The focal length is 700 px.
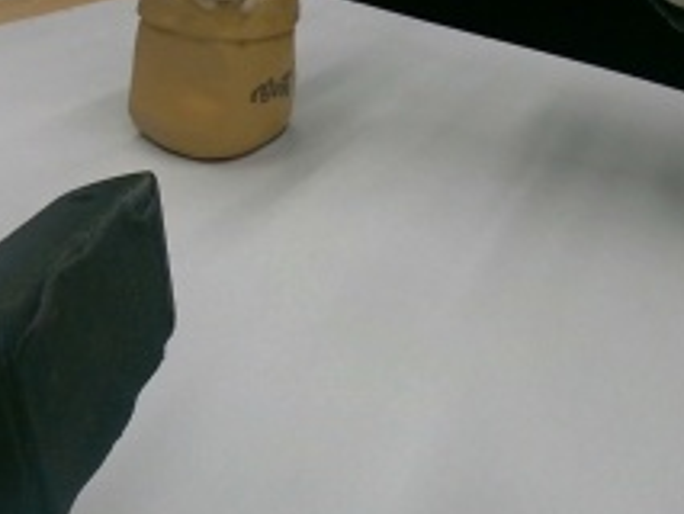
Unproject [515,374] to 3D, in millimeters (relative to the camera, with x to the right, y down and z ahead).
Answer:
(63, 42, 248)

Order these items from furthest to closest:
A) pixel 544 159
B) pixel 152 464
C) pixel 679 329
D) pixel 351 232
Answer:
pixel 544 159
pixel 351 232
pixel 679 329
pixel 152 464

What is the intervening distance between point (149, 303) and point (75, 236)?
1.6cm

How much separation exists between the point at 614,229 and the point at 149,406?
23.7cm

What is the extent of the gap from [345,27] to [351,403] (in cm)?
40.1

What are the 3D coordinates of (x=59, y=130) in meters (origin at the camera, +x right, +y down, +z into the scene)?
(-0.139, -0.063, 0.360)

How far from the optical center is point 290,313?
0.26 meters

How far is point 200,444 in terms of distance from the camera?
212 mm

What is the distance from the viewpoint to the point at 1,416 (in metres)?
0.07

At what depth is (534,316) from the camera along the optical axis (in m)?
0.28

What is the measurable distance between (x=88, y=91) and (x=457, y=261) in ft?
0.77

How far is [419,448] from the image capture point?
0.714ft

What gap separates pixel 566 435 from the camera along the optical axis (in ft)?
0.74

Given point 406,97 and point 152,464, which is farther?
point 406,97

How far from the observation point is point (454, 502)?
0.20 meters

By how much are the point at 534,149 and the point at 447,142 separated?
0.179 feet

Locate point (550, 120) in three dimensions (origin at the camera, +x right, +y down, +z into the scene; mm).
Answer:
(139, -91, 449)

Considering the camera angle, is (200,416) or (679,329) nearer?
(200,416)

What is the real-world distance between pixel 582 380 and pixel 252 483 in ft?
0.41

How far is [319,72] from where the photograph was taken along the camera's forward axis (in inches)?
18.37

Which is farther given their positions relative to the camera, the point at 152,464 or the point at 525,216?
the point at 525,216

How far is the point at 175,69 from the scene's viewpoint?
32.6 cm

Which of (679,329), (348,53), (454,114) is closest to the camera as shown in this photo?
(679,329)
